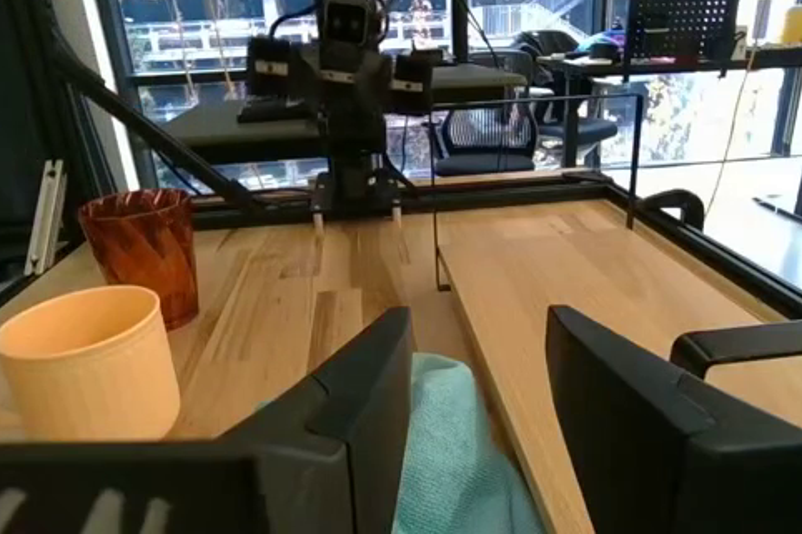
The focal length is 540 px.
> If the lens is focused on the mug, should I tell the photographer to turn the focus nearer or farther to sharpen the red cup?
farther
> If the red cup and the mug were towed in a line straight toward the camera, would the red cup be in front?
no
> Would a gripper entering from the left border of the photo reach the red cup sooner than one entering from the right border?
yes
> For someone looking through this camera's viewfinder, is the red cup on their right or left?
left
> Seen from the wrist camera, if a straight sideways move brings the gripper against the mug, which side of the mug, left or right, stays untouched?
left
